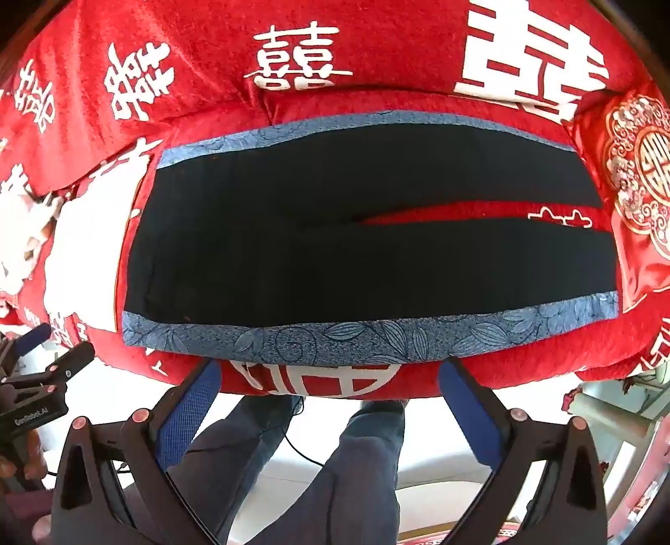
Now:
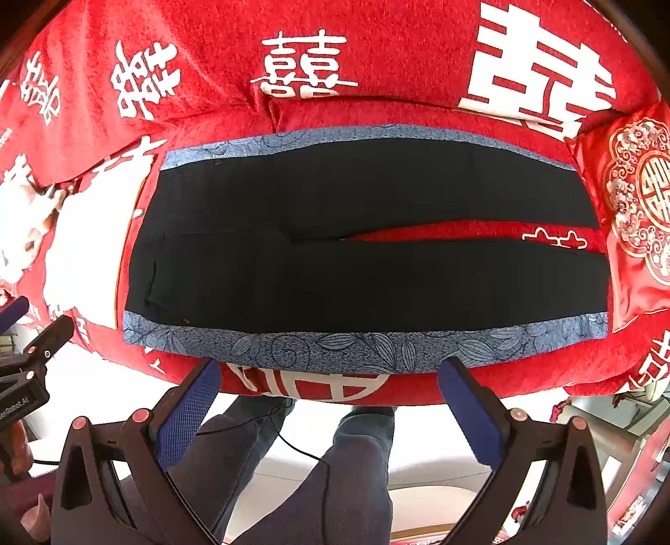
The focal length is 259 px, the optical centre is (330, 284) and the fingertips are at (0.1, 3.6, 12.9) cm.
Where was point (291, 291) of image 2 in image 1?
[295, 281]
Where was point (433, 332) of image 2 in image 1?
[444, 317]
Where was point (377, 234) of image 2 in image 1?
[381, 218]
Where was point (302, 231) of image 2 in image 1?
[303, 220]
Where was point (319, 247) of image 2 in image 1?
[323, 234]
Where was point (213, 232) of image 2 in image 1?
[212, 226]
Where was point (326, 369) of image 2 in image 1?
[334, 362]
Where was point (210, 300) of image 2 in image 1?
[211, 296]
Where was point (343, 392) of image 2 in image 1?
[352, 386]
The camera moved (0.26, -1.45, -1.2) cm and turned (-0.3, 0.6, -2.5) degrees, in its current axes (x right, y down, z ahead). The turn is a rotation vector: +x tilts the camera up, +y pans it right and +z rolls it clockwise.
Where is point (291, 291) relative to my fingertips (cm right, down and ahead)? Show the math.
In image 1: (295, 281)
Lens distortion: small
Without the rotation = (295, 281) rotated by (0.3, -0.6, 2.5) degrees = (292, 278)
Parallax in y = 278 - 291 = -13 px
Pixels from centre = 278 - 284 = -6 px
Depth = (focal length * move down - pixels from centre * move ahead) / parallax = (259 * (-1.45) - (-6) * (-1.2)) / (-13) = (-375.55 - 7.2) / (-13) = -382.75 / (-13) = 29.4 cm
Right of the camera = (x - centre x) * depth / focal length = (291 - 330) * 29.4 / 259 = -4.4 cm
Down from the camera = (y - centre y) * depth / focal length = (291 - 284) * 29.4 / 259 = 0.8 cm
From the fingertips = (right, down, depth) - fingertips = (-4.4, 0.8, 29.4) - (0.1, 3.6, 12.9) = (-4.5, -2.8, 16.5) cm
Is that point where the fingertips would close? no
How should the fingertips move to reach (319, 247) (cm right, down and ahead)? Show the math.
In image 1: (323, 234)
Lens distortion: small
Without the rotation = (323, 234) rotated by (0.3, -0.6, 2.5) degrees = (322, 232)
Parallax in y = 232 - 247 = -15 px
Pixels from centre = 232 - 284 = -52 px
Depth = (focal length * move down - pixels from centre * move ahead) / parallax = (259 * (-1.45) - (-52) * (-1.2)) / (-15) = (-375.55 - 62.4) / (-15) = -437.95 / (-15) = 29.2 cm
Right of the camera = (x - centre x) * depth / focal length = (319 - 330) * 29.2 / 259 = -1.2 cm
Down from the camera = (y - centre y) * depth / focal length = (247 - 284) * 29.2 / 259 = -4.2 cm
From the fingertips = (right, down, depth) - fingertips = (-1.2, -4.2, 29.2) - (0.1, 3.6, 12.9) = (-1.3, -7.8, 16.3) cm
Is that point where the fingertips would close? no
